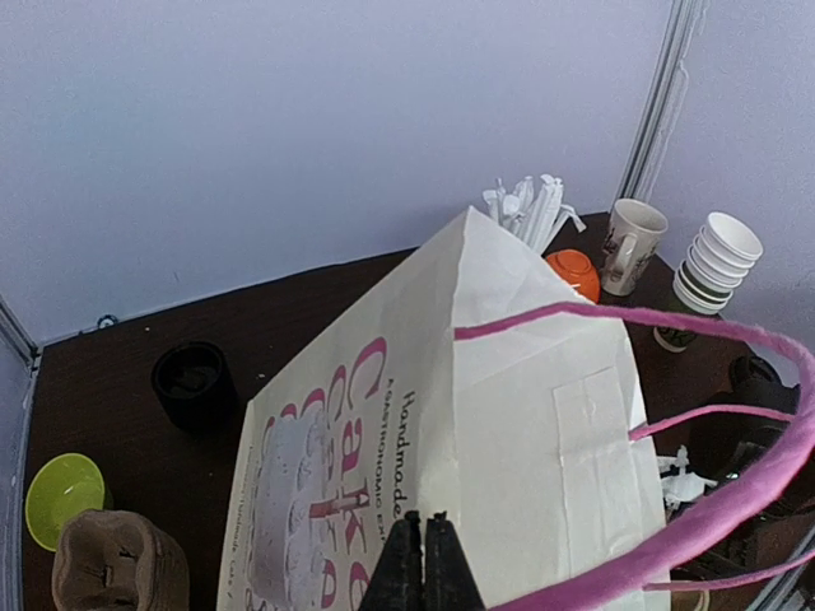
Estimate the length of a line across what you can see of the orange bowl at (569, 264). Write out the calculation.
Actual span ≈ 8.9 cm
Edge pixels: (558, 251), (599, 292)
Span in pixels = sqrt((599 - 558)^2 + (292 - 251)^2) = 58 px
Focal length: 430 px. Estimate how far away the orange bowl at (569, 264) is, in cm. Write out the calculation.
Depth = focal length * actual span / span in pixels = 430 * 8.9 / 58 = 66.0 cm
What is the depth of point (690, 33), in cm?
56.4
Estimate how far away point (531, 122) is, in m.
0.640
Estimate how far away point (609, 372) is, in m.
0.211
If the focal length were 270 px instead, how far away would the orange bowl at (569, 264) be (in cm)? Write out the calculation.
Depth = focal length * actual span / span in pixels = 270 * 8.9 / 58 = 41.4 cm
